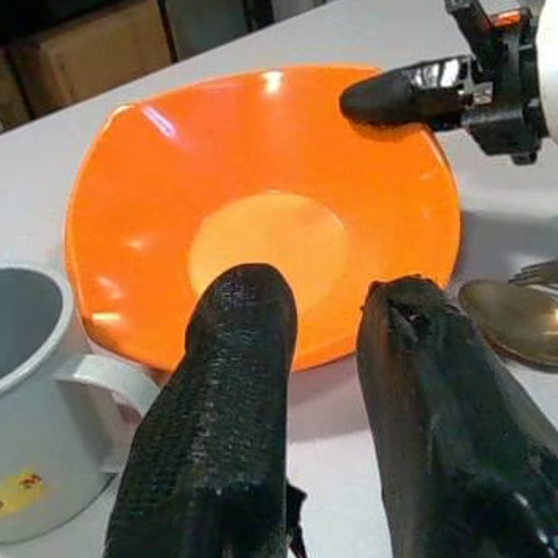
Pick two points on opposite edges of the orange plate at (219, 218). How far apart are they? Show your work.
Actual span ≈ 19.5 cm
Endpoints: (66, 220), (458, 215)
Span in the image = sqrt((458 - 66)^2 + (220 - 215)^2) = 392 px
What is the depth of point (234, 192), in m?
0.394
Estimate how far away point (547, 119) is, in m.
0.285
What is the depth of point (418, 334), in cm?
7.7
